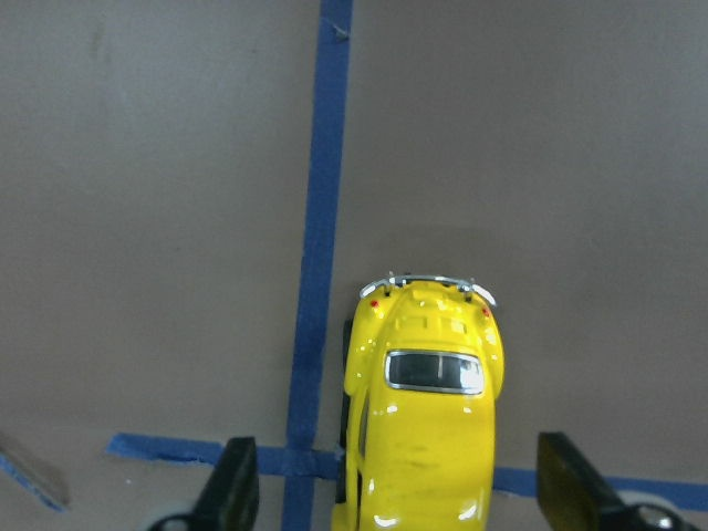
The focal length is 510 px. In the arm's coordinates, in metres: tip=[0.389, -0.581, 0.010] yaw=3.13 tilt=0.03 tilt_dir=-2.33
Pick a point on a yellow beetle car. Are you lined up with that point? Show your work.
Yellow beetle car: at (424, 373)
Spot straight below the gripper: (395, 454)
Error right in the image ≈ 0.006 m
Error up in the image ≈ 0.031 m
Image right, in the arm's axes = (cos(yaw), sin(yaw)) = (cos(3.13), sin(3.13)) = (-1.000, 0.012)
Image up, in the arm's axes = (-sin(yaw), cos(yaw)) = (-0.012, -1.000)
Move = error right × image right + error up × image up = 0.006 × (-1.000, 0.012) + 0.031 × (-0.012, -1.000) = (-0.006, -0.031) m
Target = tip + move = (0.389, -0.581) + (-0.006, -0.031) = (0.383, -0.612) m
Length of the move = √((-0.006)² + (-0.031)²) = 0.032 m
Lined up (within 0.02 m)? 0.032 ≥ 0.02, so no
